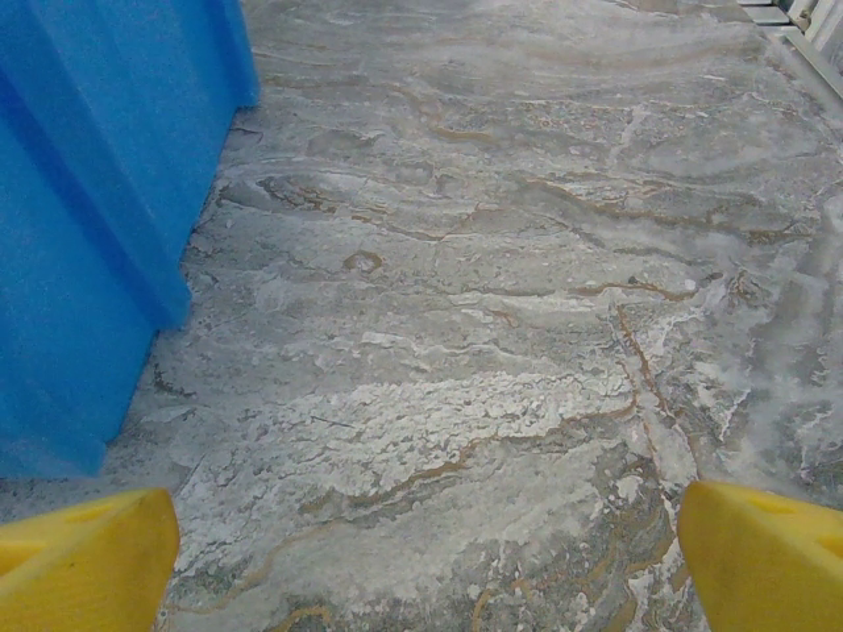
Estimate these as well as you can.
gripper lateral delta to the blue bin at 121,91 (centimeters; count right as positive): -8.9
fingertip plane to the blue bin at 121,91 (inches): 3.7
